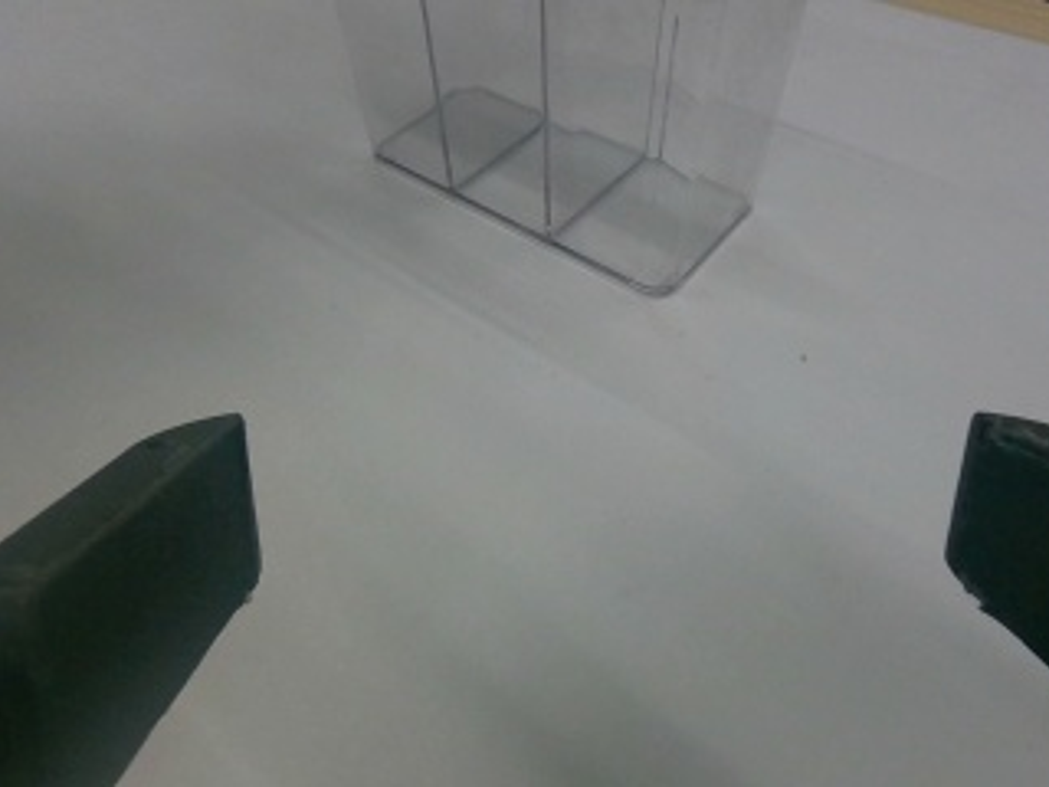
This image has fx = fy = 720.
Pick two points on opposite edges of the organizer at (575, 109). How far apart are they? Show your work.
True size ≈ 13.2 cm
Opposite edges: (375, 147), (765, 147)
Size in the image = 765 − 375 = 390 px
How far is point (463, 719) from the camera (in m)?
0.14
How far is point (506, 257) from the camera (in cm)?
22.5
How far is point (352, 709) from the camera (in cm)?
14.4
